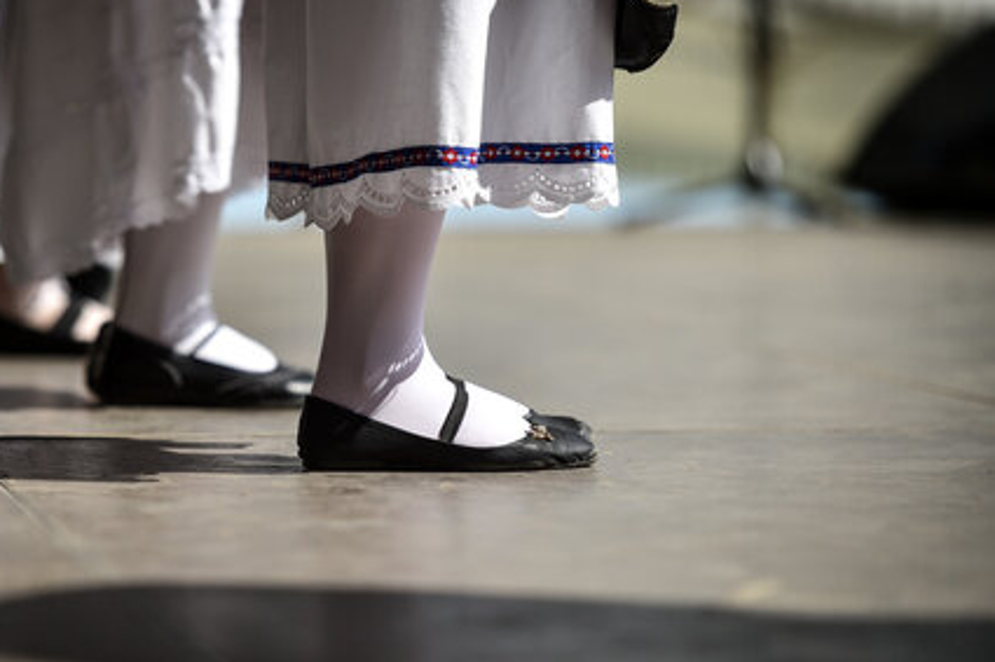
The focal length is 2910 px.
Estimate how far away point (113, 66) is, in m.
2.79
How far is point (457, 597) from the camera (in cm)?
196.7
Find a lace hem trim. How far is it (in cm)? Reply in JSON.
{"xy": [448, 192], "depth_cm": 232.7}
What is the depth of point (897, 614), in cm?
192.7
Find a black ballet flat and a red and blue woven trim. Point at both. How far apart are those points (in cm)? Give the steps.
Black ballet flat: at (438, 454), depth ~ 242.1 cm
Red and blue woven trim: at (443, 160), depth ~ 232.8 cm
Offset in the image plane ~ 24.0 cm
Depth offset = 242.1 - 232.8 = 9.3 cm
Total distance = sqrt(offset in the image plane**2 + depth offset**2) = sqrt(24.0**2 + 9.3**2) = 25.7 cm
